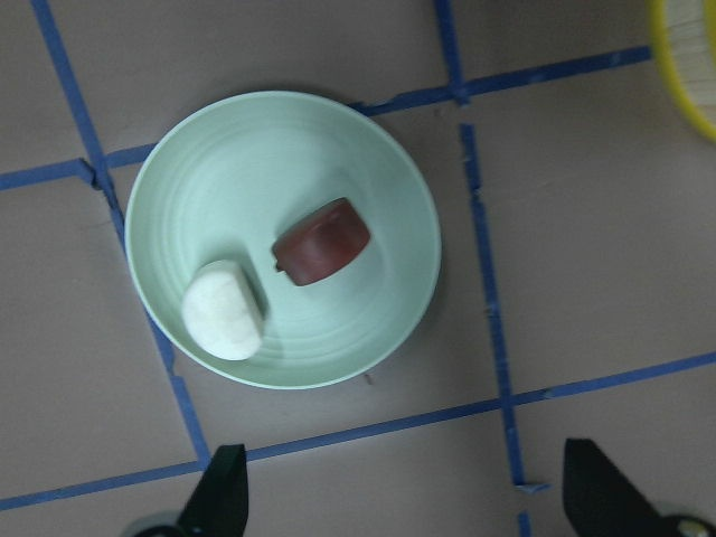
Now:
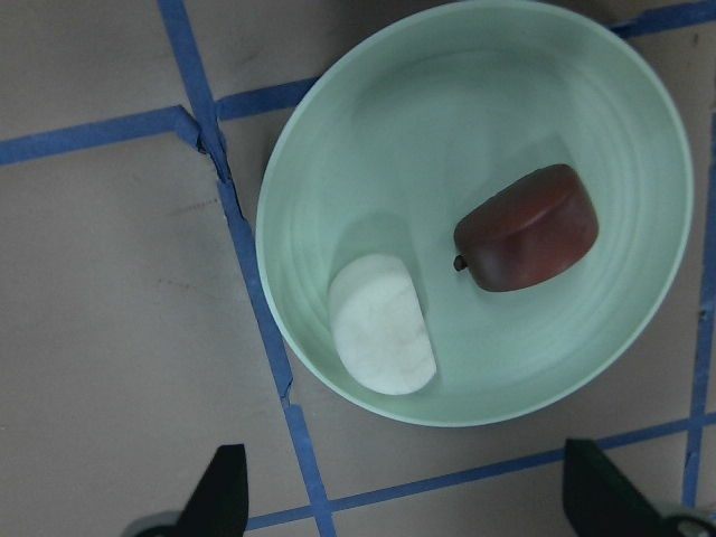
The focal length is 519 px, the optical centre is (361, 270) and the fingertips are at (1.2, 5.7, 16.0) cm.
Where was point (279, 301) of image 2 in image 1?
[148, 293]
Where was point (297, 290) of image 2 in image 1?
[166, 287]
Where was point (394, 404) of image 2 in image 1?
[240, 370]
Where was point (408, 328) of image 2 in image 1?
[233, 309]
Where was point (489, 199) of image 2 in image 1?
[301, 221]
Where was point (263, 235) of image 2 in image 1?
[131, 246]
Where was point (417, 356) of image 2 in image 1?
[244, 330]
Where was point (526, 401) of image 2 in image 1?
[342, 371]
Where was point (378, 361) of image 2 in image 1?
[214, 333]
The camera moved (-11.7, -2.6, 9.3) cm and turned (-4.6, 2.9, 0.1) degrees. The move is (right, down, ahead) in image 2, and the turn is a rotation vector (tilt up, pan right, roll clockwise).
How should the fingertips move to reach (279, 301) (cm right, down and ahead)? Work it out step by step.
In image 1: (148, 293)
Lens distortion: small
Without the rotation = (148, 293) rotated by (4.6, -2.9, -0.1) degrees = (117, 252)
Disparity in x = 117 - 279 = -162 px
Pixels from centre = 117 - 361 = -244 px
Depth = (focal length * move right - pixels from centre * move ahead) / disparity = (519 * (-11.7) - (-244) * 9.3) / (-162) = (-6072.3 - (-2269.2)) / (-162) = -3803.1 / (-162) = 23.5 cm
Right of the camera = (x - centre x) * depth / focal length = (279 - 361) * 23.5 / 519 = -3.7 cm
Down from the camera = (y - centre y) * depth / focal length = (301 - 270) * 23.5 / 519 = 1.4 cm
From the fingertips = (right, down, depth) - fingertips = (-3.7, 1.4, 23.5) - (1.2, 5.7, 16.0) = (-4.9, -4.3, 7.5) cm
Between the fingers? no
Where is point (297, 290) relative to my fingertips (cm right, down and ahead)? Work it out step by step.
In image 1: (166, 287)
Lens distortion: small
Without the rotation = (166, 287) rotated by (4.6, -2.9, -0.1) degrees = (135, 246)
Disparity in x = 135 - 297 = -162 px
Pixels from centre = 135 - 361 = -226 px
Depth = (focal length * move right - pixels from centre * move ahead) / disparity = (519 * (-11.7) - (-226) * 9.3) / (-162) = (-6072.3 - (-2101.8)) / (-162) = -3970.5 / (-162) = 24.5 cm
Right of the camera = (x - centre x) * depth / focal length = (297 - 361) * 24.5 / 519 = -3.0 cm
Down from the camera = (y - centre y) * depth / focal length = (290 - 270) * 24.5 / 519 = 0.9 cm
From the fingertips = (right, down, depth) - fingertips = (-3.0, 0.9, 24.5) - (1.2, 5.7, 16.0) = (-4.2, -4.8, 8.5) cm
Between the fingers? no
